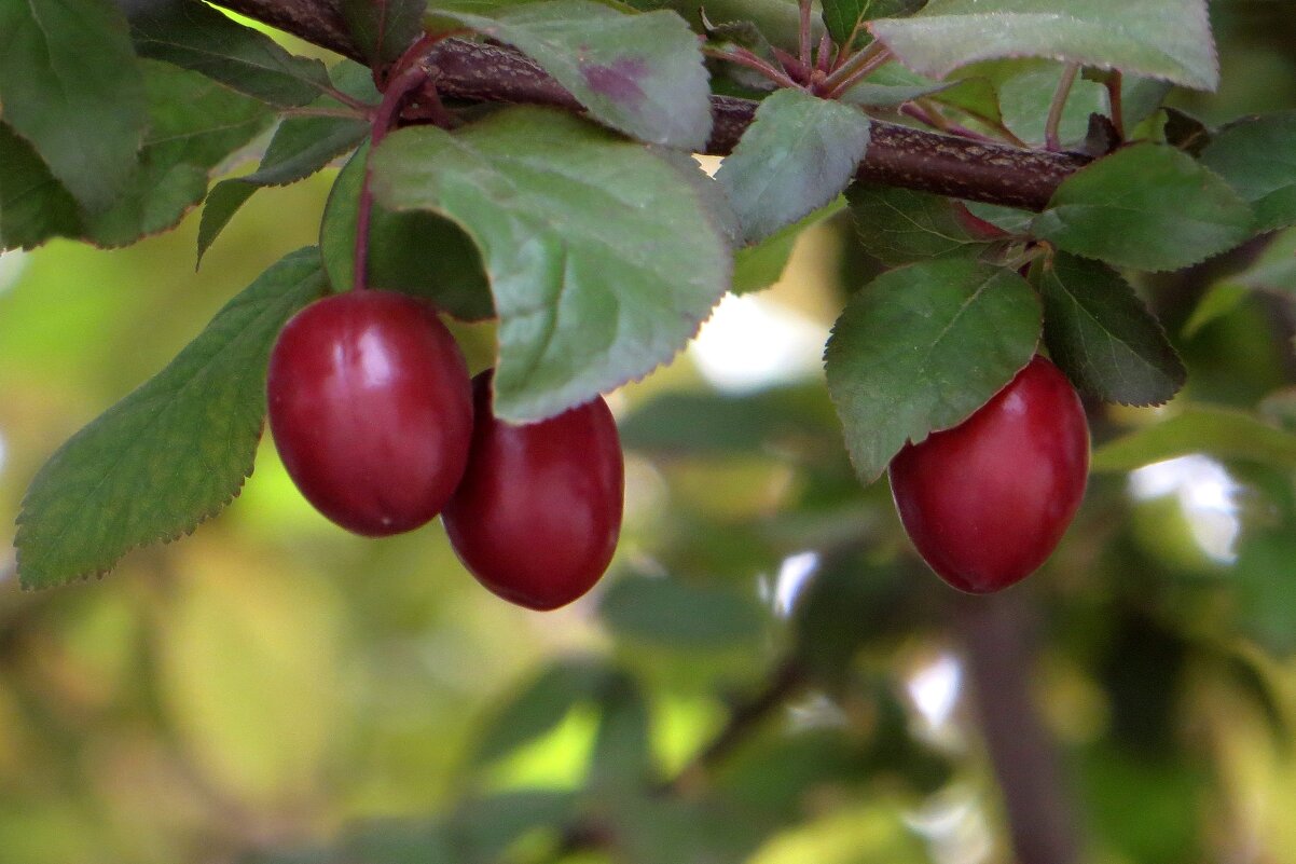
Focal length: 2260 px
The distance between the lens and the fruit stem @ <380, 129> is 25.4 cm.
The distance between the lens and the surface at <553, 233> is 23.6 cm.
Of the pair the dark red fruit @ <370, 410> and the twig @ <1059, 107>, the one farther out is the twig.
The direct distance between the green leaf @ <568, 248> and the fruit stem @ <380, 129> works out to 3.2 cm.
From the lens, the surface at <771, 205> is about 25.9 cm away.
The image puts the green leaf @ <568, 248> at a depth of 23.6 cm.
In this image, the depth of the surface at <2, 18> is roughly 25.6 cm.
